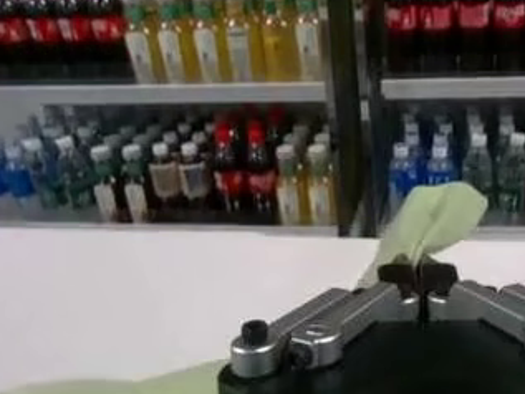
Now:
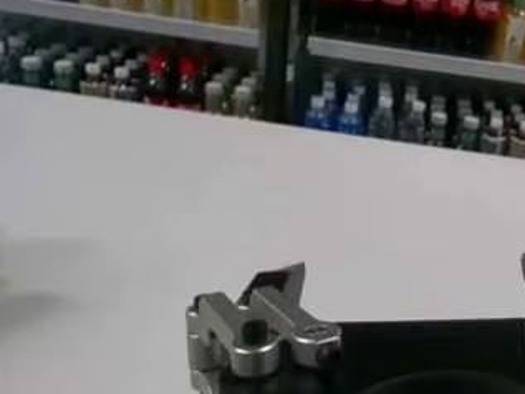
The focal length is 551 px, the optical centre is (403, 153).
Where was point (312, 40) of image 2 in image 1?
[385, 83]
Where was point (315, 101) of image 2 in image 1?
[398, 151]
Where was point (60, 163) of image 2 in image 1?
[49, 368]
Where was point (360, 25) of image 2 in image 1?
[437, 58]
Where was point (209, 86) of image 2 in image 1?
[280, 151]
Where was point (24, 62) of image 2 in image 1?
[93, 153]
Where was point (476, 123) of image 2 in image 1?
out of view
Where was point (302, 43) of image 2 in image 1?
[374, 89]
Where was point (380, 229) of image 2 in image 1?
out of view
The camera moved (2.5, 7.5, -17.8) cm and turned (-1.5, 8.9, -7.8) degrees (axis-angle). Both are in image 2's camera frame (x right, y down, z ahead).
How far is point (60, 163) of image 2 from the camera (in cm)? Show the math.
In image 1: (49, 368)
Lens distortion: small
With the camera's turn undone = (49, 368) rotated by (1.5, -8.9, 7.8) degrees = (-112, 316)
Disparity in x = -112 - 60 = -172 px
Pixels from centre = -112 - 403 = -515 px
Depth = (focal length * move right - pixels from centre * move ahead) / disparity = (551 * 2.5 - (-515) * (-17.8)) / (-172) = (1377.5 - 9167) / (-172) = -7789.5 / (-172) = 45.3 cm
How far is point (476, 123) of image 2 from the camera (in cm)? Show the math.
In image 1: out of view, so can't triangulate
Depth by eye: about 132.5 cm
